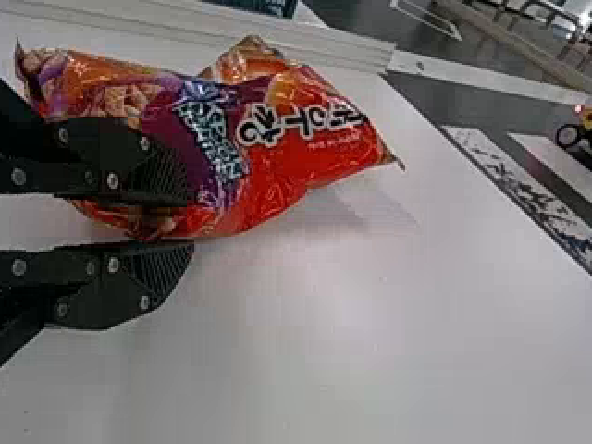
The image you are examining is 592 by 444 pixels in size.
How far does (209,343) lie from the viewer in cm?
19.3

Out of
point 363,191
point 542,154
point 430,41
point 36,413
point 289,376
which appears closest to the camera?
point 36,413

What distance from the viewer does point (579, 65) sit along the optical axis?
5628 mm

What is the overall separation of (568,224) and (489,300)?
90.94 inches

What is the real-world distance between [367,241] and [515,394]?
0.425 ft

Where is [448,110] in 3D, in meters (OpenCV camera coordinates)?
(1.137, -0.835, 2.921)

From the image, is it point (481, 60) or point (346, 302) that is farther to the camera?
point (481, 60)

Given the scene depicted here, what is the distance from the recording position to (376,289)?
9.91 inches

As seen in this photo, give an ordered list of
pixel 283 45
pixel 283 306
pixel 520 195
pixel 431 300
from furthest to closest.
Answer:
pixel 520 195 > pixel 283 45 > pixel 431 300 > pixel 283 306

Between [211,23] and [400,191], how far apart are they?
289 millimetres

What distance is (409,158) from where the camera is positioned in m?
0.41

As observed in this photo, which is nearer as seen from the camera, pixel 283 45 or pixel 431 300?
pixel 431 300

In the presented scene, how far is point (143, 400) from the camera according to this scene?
166 millimetres

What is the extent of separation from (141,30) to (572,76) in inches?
268.13

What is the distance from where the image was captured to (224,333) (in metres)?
0.20

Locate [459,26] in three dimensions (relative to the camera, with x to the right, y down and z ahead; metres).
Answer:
(2.534, -3.025, 6.031)

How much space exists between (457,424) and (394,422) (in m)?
0.04

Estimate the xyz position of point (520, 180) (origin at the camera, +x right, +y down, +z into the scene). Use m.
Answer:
(1.381, -0.256, 2.381)

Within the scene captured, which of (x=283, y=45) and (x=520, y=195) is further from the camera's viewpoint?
(x=520, y=195)

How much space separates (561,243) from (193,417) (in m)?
2.26

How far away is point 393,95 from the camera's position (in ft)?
1.73

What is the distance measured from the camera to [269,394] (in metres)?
0.18

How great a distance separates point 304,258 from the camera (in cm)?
25.4
